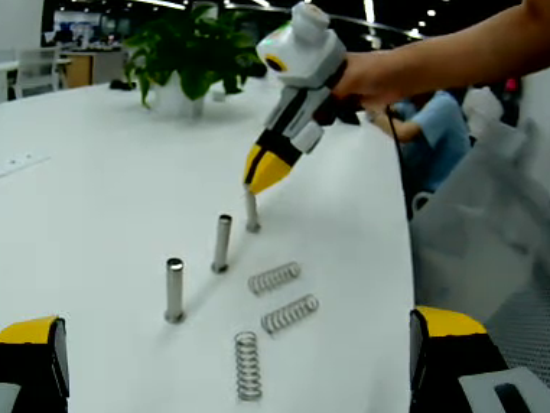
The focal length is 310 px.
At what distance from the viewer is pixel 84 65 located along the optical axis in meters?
3.62

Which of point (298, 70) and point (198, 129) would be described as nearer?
point (298, 70)

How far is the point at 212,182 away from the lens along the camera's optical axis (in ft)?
1.47

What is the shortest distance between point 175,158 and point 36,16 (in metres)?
5.97

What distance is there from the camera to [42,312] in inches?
7.19

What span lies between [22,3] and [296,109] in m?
6.09

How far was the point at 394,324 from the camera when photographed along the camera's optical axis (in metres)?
0.26

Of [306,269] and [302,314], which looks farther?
[306,269]

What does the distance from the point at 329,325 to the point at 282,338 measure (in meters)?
0.05

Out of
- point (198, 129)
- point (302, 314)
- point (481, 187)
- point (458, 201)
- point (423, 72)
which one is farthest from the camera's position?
point (198, 129)

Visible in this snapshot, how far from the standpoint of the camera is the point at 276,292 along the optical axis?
27.6 centimetres

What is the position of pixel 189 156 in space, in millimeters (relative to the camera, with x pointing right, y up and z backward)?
(-150, 88, -520)

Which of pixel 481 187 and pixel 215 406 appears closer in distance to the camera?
pixel 215 406

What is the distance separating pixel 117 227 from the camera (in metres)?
0.30

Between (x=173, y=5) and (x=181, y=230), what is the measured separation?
6660 millimetres

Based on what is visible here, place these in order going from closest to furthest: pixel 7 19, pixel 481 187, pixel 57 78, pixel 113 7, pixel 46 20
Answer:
pixel 481 187 < pixel 57 78 < pixel 7 19 < pixel 46 20 < pixel 113 7

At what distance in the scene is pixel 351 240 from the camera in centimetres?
37.6

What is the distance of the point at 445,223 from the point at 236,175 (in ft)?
1.06

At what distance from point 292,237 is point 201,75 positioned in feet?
1.65

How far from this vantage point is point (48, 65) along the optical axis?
2.11 m

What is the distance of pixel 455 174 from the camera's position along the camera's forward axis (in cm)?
40.0

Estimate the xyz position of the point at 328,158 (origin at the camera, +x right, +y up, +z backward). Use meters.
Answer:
(0.116, 0.102, -0.644)

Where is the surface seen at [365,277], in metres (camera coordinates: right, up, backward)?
(0.099, -0.078, -0.316)
